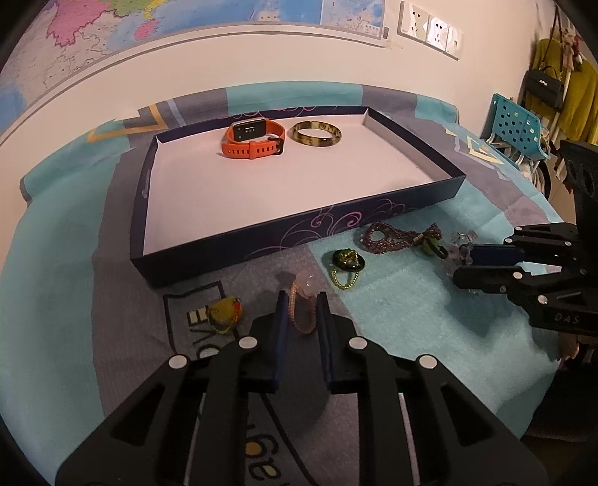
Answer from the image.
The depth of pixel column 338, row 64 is 33 cm.
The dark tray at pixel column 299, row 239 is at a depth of 15 cm.
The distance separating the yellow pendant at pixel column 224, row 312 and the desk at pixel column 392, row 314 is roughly 10 cm.
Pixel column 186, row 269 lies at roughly 13 cm from the camera.
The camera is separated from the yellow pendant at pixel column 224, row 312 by 11 cm.
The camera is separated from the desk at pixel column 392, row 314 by 13 cm.
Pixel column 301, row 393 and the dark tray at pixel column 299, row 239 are 9 cm apart.
